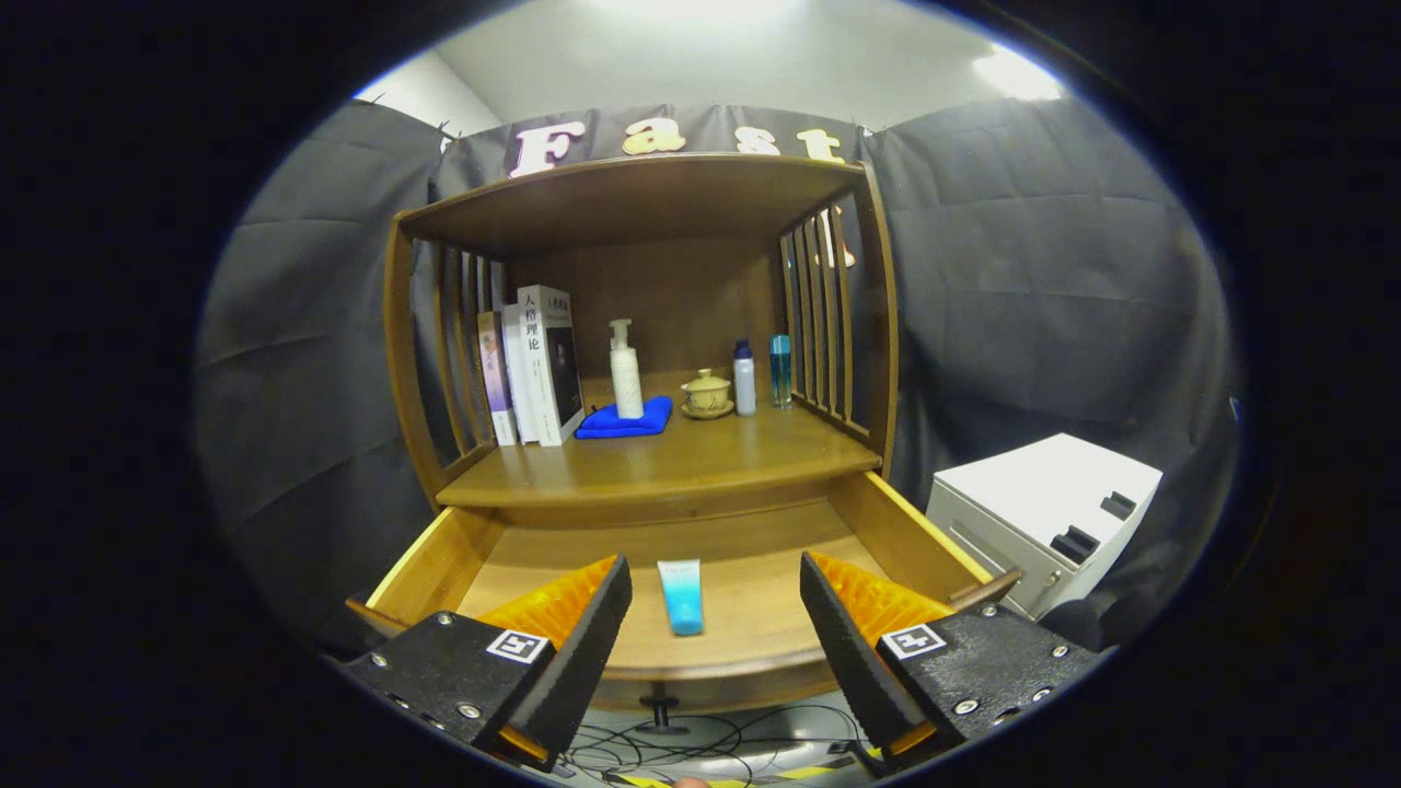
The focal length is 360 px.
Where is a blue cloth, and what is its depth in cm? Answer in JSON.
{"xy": [600, 425], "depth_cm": 53.6}
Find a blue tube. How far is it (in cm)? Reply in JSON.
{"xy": [683, 625], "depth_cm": 26.7}
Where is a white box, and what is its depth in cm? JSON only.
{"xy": [1009, 499], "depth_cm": 40.0}
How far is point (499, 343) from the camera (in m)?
0.472
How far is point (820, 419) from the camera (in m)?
0.535
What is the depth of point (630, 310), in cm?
63.5
